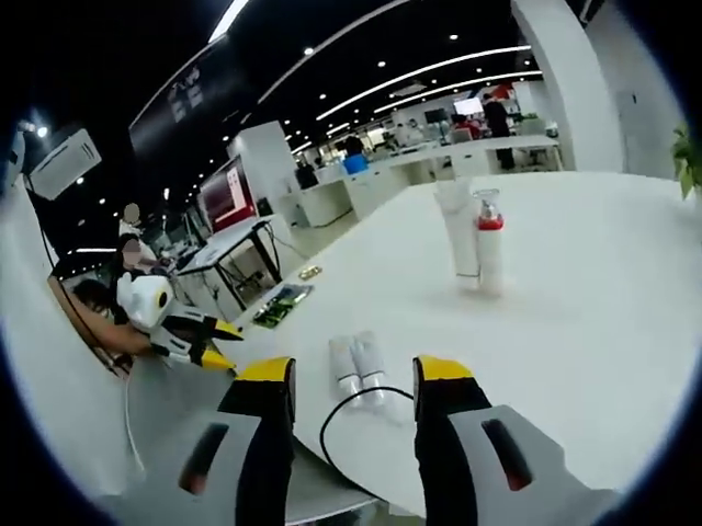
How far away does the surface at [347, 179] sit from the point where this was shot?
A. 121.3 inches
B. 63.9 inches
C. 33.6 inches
A.
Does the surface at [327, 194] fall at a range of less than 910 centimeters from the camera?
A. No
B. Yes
B.
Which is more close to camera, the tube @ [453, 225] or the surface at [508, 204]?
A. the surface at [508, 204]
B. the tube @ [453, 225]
B.
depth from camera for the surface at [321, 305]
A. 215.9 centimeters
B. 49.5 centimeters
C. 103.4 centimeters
B.
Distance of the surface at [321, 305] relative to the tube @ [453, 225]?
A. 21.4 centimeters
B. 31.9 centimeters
B.
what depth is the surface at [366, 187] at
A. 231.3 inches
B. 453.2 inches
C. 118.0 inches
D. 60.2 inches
C.
